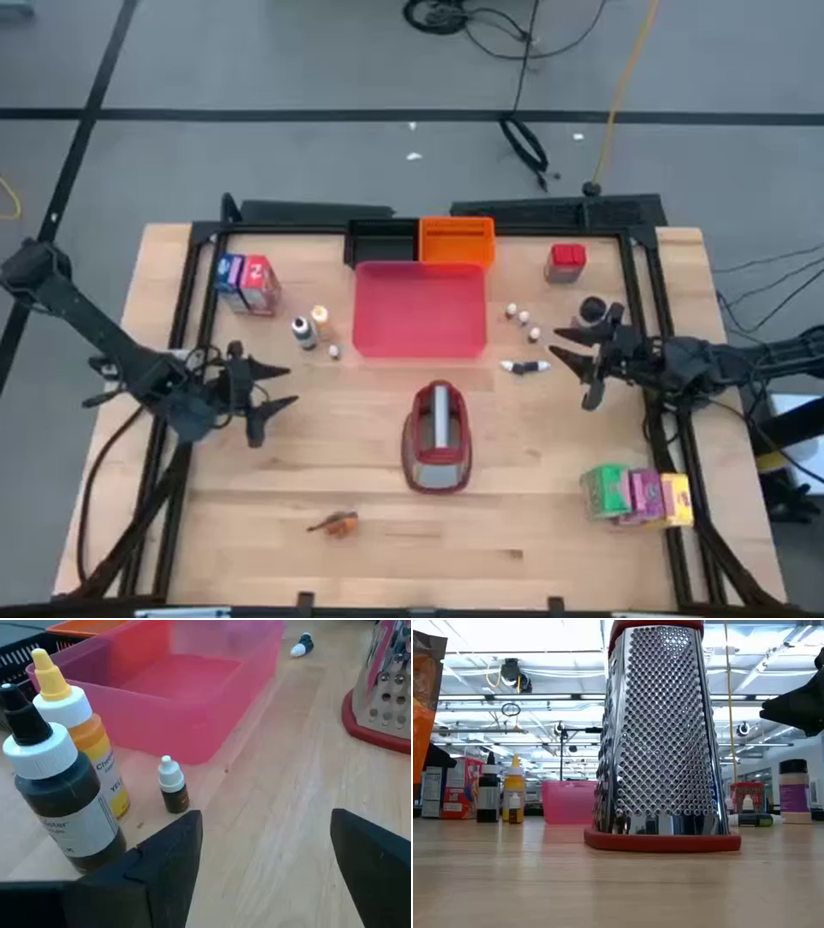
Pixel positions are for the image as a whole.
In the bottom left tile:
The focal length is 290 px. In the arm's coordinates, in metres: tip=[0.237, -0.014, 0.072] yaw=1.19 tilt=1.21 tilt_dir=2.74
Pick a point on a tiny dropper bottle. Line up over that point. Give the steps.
Tiny dropper bottle: at (171, 786)
Where the gripper would land: (249, 917)
Gap right in the image ≈ -0.055 m
Gap up in the image ≈ 0.077 m
Image right, in the arm's axes = (cos(yaw), sin(yaw)) = (cos(1.19), sin(1.19)) = (0.372, 0.928)
Image up, in the arm's axes = (-sin(yaw), cos(yaw)) = (-0.928, 0.372)
Move = gap right × image right + gap up × image up = -0.055 × (0.372, 0.928) + 0.077 × (-0.928, 0.372) = (-0.092, -0.022) m
Target = tip + move = (0.237, -0.014) + (-0.092, -0.022) = (0.145, -0.036) m
Length of the move = √((-0.092)² + (-0.022)²) = 0.095 m
Lined up to begin with (within 0.02 m)? 0.095 ≥ 0.02, so no
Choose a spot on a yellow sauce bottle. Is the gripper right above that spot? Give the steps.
Yellow sauce bottle: at (83, 738)
Where the gripper would land: (249, 917)
Gap right in the image ≈ -0.100 m
Gap up in the image ≈ 0.071 m
Image right, in the arm's axes = (cos(yaw), sin(yaw)) = (cos(1.19), sin(1.19)) = (0.372, 0.928)
Image up, in the arm's axes = (-sin(yaw), cos(yaw)) = (-0.928, 0.372)
Move = gap right × image right + gap up × image up = -0.100 × (0.372, 0.928) + 0.071 × (-0.928, 0.372) = (-0.103, -0.066) m
Target = tip + move = (0.237, -0.014) + (-0.103, -0.066) = (0.134, -0.080) m
Length of the move = √((-0.103)² + (-0.066)²) = 0.122 m
Lined up (within 0.02 m)? 0.122 ≥ 0.02, so no
